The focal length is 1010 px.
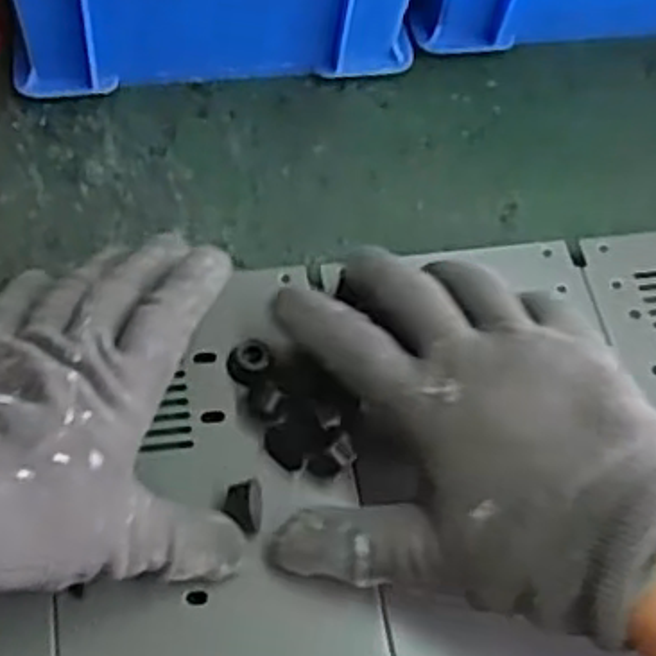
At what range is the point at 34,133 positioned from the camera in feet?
1.53

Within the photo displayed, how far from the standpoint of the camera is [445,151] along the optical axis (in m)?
0.49

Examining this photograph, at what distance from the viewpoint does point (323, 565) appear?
35.7 centimetres

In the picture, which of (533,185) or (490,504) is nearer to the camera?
(490,504)

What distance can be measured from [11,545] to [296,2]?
27.5 centimetres

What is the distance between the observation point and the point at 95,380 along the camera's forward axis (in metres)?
0.34

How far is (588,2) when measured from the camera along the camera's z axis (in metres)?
0.51

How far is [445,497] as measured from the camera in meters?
0.34

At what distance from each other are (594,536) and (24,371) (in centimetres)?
18.8

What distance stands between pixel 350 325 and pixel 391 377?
0.084 feet

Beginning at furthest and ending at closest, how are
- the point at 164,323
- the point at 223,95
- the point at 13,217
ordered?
the point at 223,95 → the point at 13,217 → the point at 164,323

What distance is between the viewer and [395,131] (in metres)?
0.49

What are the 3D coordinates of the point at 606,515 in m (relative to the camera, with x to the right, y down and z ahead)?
(0.083, 0.056, 0.322)

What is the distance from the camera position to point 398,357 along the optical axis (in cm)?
36.4

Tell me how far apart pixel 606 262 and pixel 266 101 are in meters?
0.17

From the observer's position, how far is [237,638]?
14.21 inches

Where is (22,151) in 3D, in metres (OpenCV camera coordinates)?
(-0.144, -0.083, 0.462)

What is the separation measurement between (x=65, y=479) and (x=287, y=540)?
0.09 meters

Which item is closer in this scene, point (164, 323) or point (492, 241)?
point (164, 323)

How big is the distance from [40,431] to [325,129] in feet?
0.77

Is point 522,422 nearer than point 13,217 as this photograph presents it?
Yes

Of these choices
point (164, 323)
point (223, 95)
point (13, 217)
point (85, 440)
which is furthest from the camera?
point (223, 95)

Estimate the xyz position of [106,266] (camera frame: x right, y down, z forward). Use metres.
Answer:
(-0.088, -0.024, 0.394)
